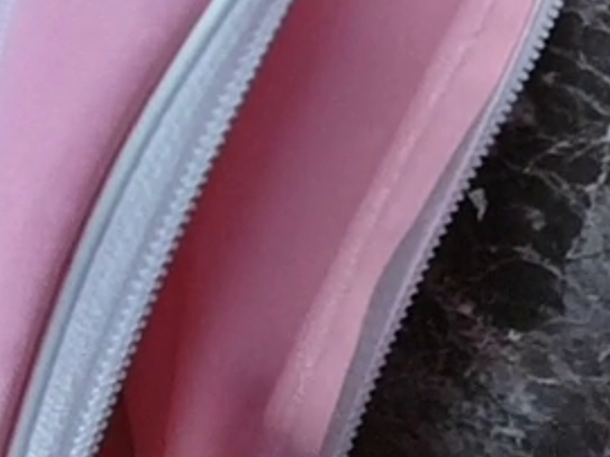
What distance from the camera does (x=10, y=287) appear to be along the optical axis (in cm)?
8.3

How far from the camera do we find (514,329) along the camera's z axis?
0.110m

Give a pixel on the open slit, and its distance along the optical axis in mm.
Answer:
[291, 169], 107 mm

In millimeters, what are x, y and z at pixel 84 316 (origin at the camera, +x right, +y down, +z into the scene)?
(-24, 10, 82)

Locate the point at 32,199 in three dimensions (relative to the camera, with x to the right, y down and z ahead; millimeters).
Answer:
(-30, -3, 83)

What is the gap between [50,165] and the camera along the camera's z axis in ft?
0.270

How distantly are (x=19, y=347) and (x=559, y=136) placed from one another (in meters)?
0.078

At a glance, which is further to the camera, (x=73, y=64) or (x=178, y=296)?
(x=178, y=296)

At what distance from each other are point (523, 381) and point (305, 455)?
3.3cm

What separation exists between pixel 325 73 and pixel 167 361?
0.047 metres

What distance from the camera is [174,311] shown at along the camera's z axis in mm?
110

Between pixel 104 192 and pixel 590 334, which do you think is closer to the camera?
pixel 104 192

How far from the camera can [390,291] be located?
102 mm

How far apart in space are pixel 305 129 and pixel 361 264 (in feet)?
0.066

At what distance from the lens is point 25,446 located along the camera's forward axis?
8.2 centimetres

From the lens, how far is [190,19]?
0.079m

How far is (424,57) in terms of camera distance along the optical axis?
10.4cm
